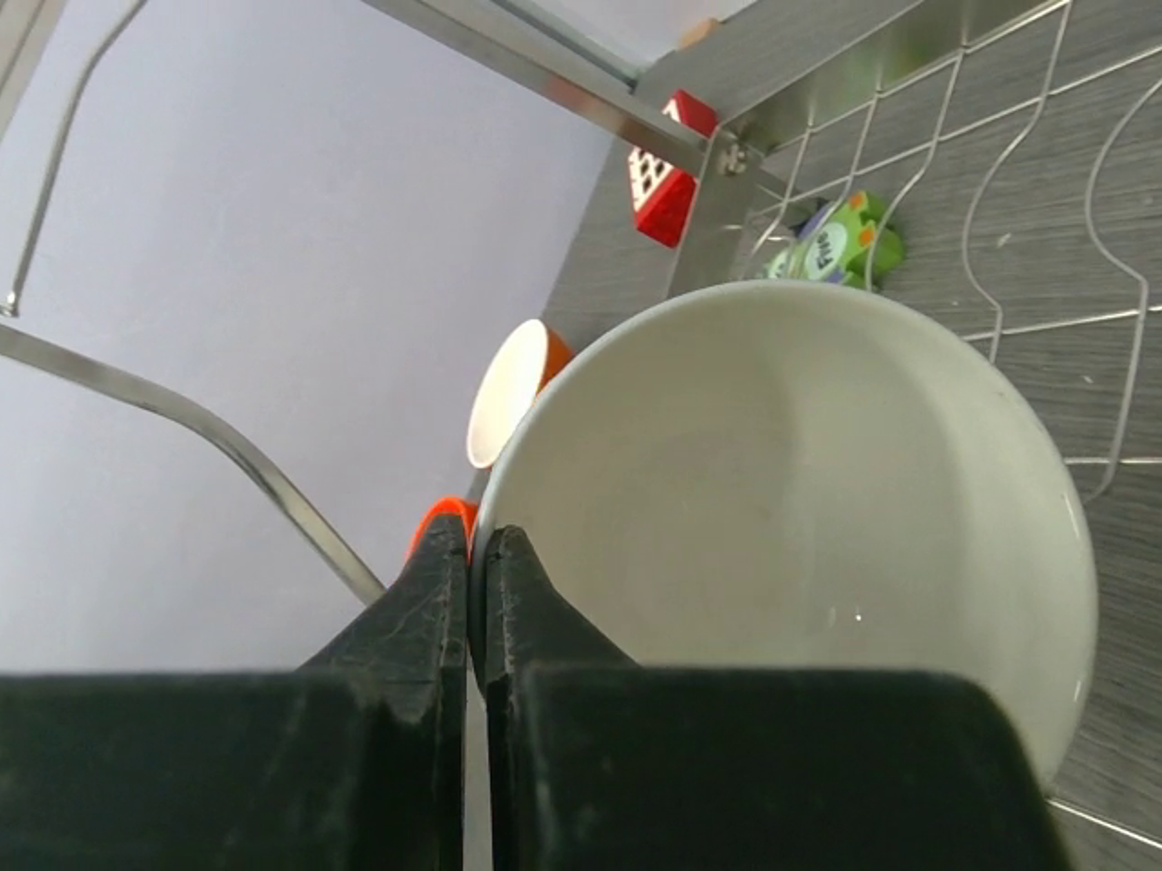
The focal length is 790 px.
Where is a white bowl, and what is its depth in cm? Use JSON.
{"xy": [807, 472], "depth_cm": 16.0}
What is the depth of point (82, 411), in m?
0.697
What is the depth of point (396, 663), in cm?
8.1
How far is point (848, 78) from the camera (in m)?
0.381
